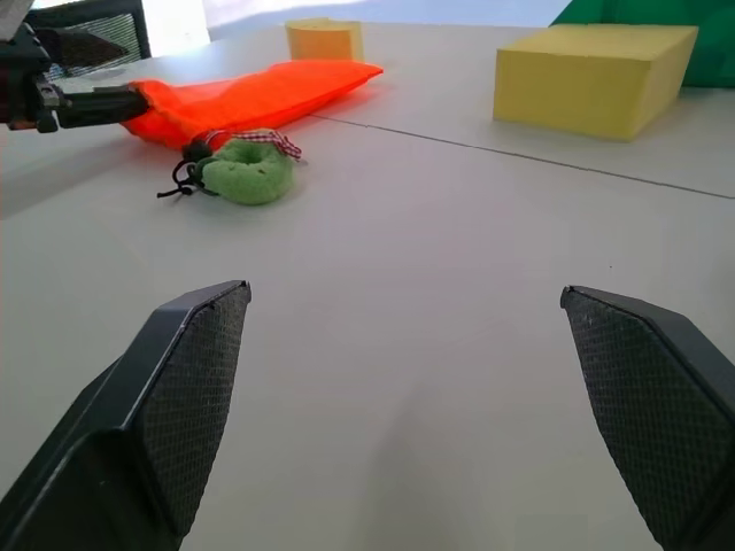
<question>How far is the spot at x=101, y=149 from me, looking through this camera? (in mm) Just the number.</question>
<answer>380</answer>
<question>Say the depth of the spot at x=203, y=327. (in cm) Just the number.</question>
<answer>7.6</answer>
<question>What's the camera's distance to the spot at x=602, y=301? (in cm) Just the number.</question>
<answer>8.6</answer>
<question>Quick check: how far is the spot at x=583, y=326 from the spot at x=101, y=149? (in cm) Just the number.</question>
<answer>40.9</answer>
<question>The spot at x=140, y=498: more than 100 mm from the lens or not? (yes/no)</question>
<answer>No.</answer>
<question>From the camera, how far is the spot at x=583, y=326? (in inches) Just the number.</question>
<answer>3.6</answer>
